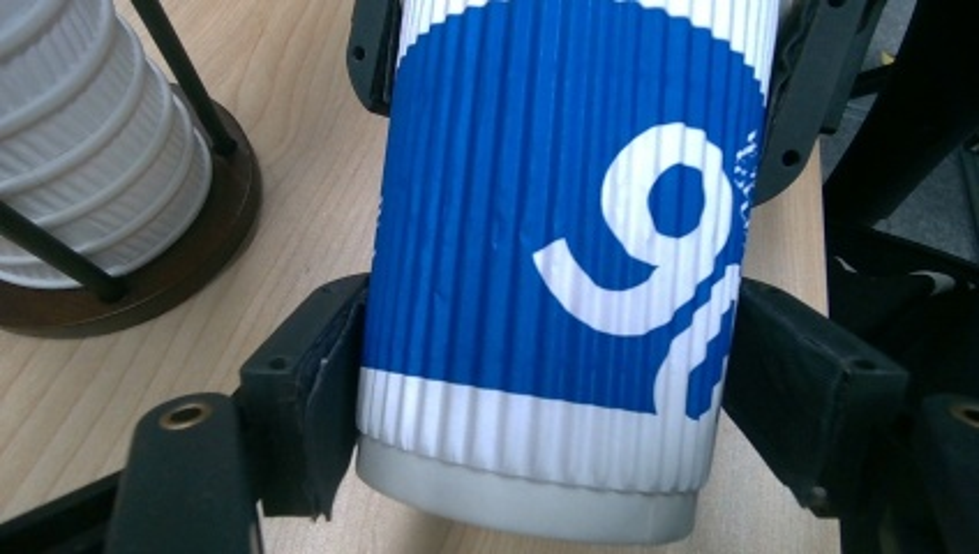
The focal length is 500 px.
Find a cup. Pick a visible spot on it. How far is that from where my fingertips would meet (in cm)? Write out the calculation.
Where the fingertips would meet: at (533, 310), depth ~ 11.4 cm
Cup: at (580, 107), depth ~ 5.8 cm
Ahead = object depth - fingertip depth = 5.8 - 11.4 = -5.6 cm
Right of the fingertips ~ 0.1 cm
Down from the fingertips ~ -2.7 cm
Total distance = sqrt(ahead**2 + right**2 + down**2) = sqrt((-5.6)**2 + 0.1**2 + (-2.7)**2) = 6.2 cm
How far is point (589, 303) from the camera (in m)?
0.060
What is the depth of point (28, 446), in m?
0.148
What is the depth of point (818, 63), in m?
0.086
